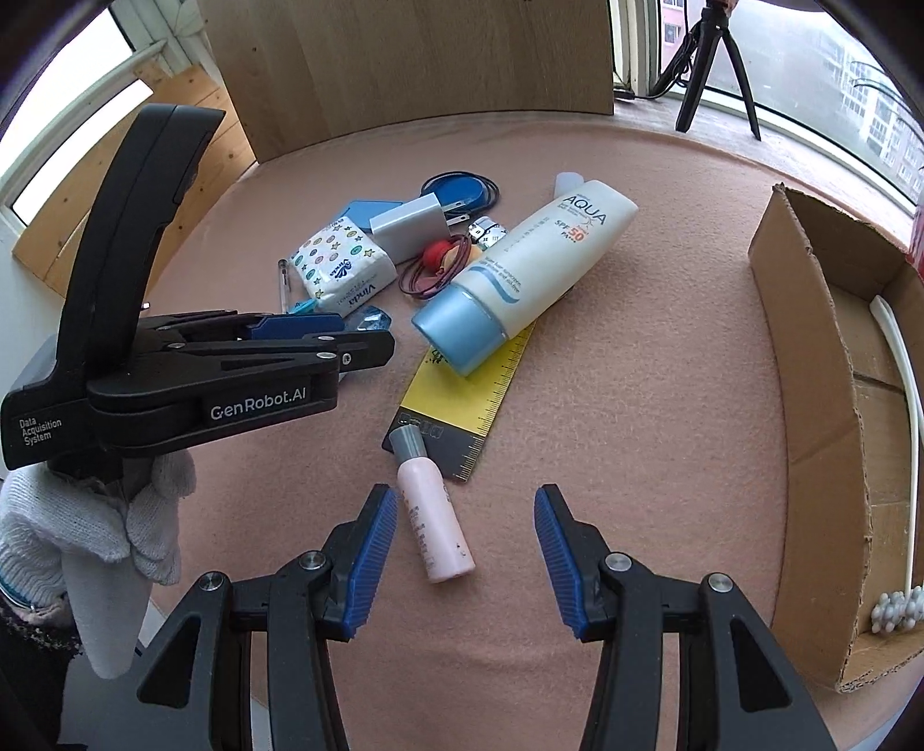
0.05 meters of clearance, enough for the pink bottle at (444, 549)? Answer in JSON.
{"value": true}
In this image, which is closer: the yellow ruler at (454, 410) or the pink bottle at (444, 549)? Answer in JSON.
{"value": "pink bottle"}
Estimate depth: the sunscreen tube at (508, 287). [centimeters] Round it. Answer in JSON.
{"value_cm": 16}
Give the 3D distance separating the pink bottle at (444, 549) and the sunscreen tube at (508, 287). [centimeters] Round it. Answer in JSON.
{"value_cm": 12}
